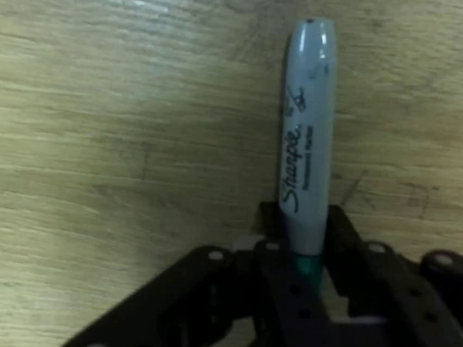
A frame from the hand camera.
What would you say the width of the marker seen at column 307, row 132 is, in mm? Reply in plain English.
Side to side, the width of the marker seen at column 307, row 132 is about 18 millimetres.

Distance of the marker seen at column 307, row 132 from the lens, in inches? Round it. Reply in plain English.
The marker seen at column 307, row 132 has a depth from the camera of 6 inches.

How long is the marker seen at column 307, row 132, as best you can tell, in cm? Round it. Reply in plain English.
From one end to the other, the marker seen at column 307, row 132 is roughly 9 centimetres.

